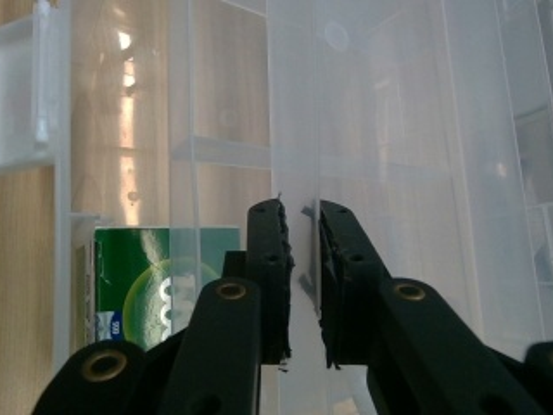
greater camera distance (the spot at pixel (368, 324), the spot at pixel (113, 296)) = spot at pixel (113, 296)
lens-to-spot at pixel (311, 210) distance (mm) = 108
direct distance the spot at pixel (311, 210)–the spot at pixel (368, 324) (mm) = 41
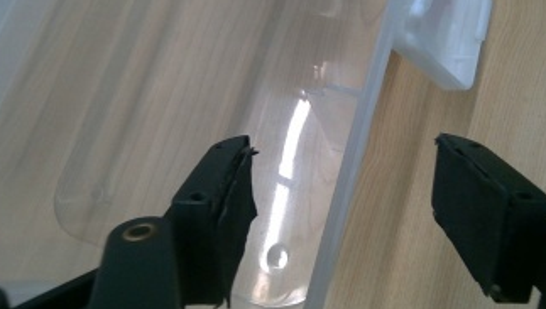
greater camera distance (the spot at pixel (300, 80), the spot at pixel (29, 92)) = spot at pixel (29, 92)
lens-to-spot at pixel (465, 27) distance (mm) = 147
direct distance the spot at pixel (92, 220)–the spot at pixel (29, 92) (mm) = 105
